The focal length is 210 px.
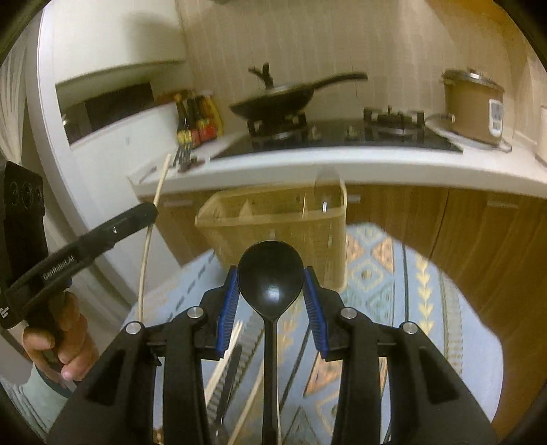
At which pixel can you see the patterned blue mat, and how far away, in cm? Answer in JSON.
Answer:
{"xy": [376, 267], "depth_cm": 30.1}

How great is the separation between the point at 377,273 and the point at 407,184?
0.23 metres

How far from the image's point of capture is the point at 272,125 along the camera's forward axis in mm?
681

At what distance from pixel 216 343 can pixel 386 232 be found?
1.688 feet

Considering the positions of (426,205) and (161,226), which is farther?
(161,226)

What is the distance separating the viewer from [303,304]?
287mm

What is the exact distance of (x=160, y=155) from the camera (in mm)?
781

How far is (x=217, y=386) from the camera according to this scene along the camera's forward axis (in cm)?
20.5

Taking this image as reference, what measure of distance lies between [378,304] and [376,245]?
0.12 m

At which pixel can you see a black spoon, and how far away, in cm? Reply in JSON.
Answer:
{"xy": [269, 274], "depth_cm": 11.4}

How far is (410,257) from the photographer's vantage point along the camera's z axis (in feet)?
0.95

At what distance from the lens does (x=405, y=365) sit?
0.161 ft

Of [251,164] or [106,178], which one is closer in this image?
[251,164]

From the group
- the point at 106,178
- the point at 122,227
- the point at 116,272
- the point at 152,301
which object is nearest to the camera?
the point at 122,227

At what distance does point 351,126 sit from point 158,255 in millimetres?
908

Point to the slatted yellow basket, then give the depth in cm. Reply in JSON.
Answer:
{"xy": [283, 219], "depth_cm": 22.0}

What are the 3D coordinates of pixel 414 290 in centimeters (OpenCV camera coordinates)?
(20.7, 9.8, 24.5)

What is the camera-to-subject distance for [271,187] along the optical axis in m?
0.29

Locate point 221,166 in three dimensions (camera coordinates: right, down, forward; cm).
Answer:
(-13.5, -14.7, 53.0)

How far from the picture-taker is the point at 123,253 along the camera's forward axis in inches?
24.86
